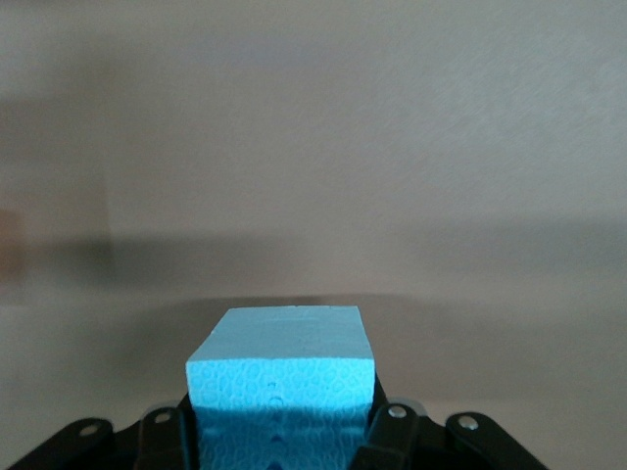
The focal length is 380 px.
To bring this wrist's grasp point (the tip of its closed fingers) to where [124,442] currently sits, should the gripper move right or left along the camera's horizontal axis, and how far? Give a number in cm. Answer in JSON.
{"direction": "left", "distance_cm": 4.4}

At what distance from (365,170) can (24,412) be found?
0.280 m

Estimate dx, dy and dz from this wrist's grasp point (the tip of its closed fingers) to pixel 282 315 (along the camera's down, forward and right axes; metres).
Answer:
(-0.023, 0.011, -0.005)

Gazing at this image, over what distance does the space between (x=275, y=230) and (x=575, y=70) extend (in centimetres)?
18.8

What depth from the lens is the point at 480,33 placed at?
8.01 inches

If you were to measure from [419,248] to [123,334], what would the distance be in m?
0.196

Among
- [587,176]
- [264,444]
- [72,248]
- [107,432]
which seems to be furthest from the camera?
[72,248]

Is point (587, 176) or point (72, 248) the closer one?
point (587, 176)

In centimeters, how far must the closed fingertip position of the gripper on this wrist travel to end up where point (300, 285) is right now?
7.4

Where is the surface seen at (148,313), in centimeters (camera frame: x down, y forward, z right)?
(4.9, 24.1, -10.7)

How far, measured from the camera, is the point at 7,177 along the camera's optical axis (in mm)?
232

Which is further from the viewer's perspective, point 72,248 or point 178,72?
point 72,248

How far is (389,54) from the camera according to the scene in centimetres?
20.8

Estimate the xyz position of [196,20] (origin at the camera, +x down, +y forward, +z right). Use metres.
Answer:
(-0.122, 0.211, -0.067)

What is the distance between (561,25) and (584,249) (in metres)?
0.124

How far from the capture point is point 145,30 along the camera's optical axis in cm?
21.4

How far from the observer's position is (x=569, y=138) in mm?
209

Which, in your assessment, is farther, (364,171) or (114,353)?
(114,353)

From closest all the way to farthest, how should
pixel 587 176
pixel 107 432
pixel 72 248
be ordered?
pixel 107 432, pixel 587 176, pixel 72 248

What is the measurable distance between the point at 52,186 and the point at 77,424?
0.180 metres

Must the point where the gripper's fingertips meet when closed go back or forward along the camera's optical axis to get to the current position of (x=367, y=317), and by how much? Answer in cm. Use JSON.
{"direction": "forward", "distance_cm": 6.9}

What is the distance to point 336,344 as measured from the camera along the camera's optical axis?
13.9 cm

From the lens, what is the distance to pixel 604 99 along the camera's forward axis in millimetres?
205

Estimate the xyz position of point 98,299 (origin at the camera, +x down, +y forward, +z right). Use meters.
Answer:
(0.040, 0.242, -0.140)

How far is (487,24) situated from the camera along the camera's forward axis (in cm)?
20.3

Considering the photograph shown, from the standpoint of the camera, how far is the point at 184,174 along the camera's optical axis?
0.226 metres
